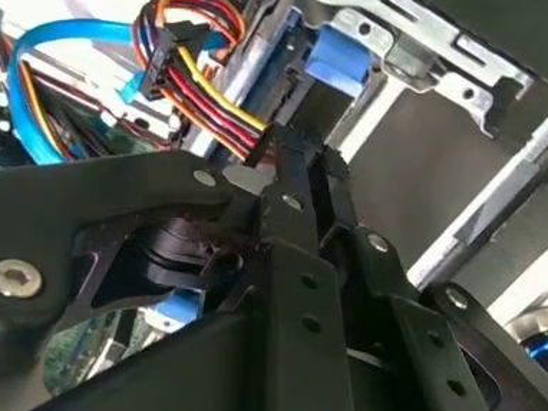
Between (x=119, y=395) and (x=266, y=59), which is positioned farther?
(x=266, y=59)

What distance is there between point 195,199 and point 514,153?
0.101 m

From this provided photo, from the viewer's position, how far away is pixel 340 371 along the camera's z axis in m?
0.075

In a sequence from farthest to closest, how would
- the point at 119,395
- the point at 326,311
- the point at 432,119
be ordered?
the point at 432,119, the point at 326,311, the point at 119,395

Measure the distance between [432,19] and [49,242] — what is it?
0.108 meters

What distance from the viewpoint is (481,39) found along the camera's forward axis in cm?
14.2

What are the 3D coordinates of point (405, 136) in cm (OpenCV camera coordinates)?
(6.5, -3.4, 28.6)

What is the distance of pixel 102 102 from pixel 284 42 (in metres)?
0.128

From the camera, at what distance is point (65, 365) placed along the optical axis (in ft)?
1.367

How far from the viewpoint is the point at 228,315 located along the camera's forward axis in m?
0.087

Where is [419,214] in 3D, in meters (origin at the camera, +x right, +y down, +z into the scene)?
(0.060, 0.004, 0.236)

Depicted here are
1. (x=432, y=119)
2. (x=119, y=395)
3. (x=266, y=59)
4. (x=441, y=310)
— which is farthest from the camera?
(x=432, y=119)

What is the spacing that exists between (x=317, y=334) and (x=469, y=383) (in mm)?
26

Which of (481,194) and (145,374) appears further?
(481,194)

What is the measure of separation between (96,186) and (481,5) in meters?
0.100

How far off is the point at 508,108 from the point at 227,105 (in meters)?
0.077

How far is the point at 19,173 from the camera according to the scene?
0.277ft

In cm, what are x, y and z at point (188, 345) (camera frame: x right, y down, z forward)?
(-1.2, 1.9, 7.7)

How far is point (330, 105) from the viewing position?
0.170 m

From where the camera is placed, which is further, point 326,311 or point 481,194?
point 481,194

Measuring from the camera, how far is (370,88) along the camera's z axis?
0.169m

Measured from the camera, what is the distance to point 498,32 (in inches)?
5.46

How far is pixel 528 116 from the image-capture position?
156mm
